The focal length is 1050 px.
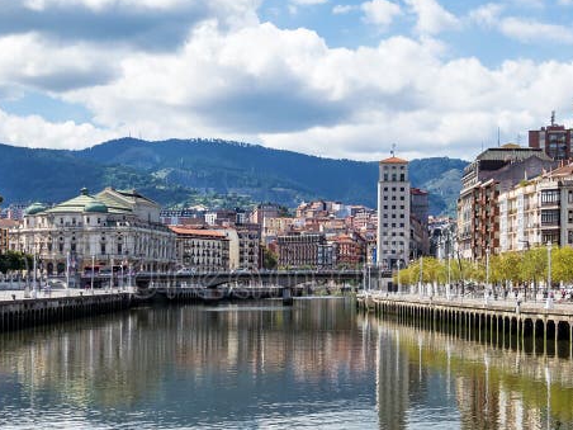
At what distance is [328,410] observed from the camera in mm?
49153

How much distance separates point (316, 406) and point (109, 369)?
80.3 feet

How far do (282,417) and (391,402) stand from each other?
8052 millimetres

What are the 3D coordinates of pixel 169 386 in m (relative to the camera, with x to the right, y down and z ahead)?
(-6.78, 9.90, 60.28)

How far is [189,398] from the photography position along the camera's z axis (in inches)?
2119

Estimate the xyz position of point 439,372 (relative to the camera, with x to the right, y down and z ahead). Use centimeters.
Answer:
(1009, 1038, 6839)

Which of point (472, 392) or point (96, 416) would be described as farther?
point (472, 392)

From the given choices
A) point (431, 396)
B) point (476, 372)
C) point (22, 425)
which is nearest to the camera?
point (22, 425)

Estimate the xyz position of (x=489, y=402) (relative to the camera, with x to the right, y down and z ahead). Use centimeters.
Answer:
(1005, 927, 5104)

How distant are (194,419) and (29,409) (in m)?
8.80

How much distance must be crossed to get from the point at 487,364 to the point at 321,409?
84.7 feet

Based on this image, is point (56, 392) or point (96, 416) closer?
point (96, 416)

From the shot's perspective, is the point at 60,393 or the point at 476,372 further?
the point at 476,372

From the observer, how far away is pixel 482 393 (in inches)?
2162

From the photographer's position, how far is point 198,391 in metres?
57.6

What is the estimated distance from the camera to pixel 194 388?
58861mm

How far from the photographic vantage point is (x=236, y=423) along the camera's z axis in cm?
4457

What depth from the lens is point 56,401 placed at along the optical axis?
52409 mm

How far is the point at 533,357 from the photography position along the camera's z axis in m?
77.3

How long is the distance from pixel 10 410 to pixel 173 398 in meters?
8.69

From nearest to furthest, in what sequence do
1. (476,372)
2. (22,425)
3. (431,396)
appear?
(22,425)
(431,396)
(476,372)

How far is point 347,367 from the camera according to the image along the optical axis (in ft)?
242

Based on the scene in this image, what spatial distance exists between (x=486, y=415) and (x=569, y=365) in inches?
963
